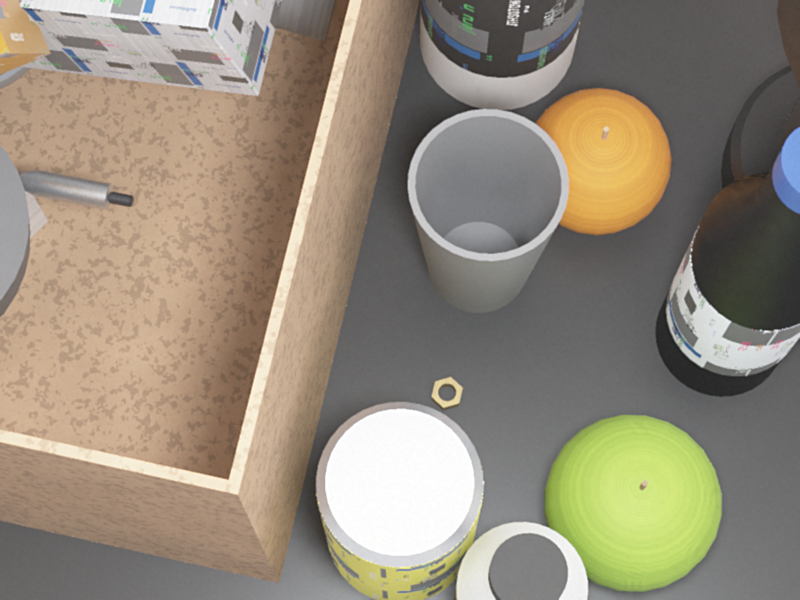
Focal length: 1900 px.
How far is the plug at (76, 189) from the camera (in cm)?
85.0
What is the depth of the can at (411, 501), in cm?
74.6
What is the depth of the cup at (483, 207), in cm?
79.2
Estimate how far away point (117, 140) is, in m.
0.911
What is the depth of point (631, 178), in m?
0.848
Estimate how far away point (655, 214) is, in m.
0.903
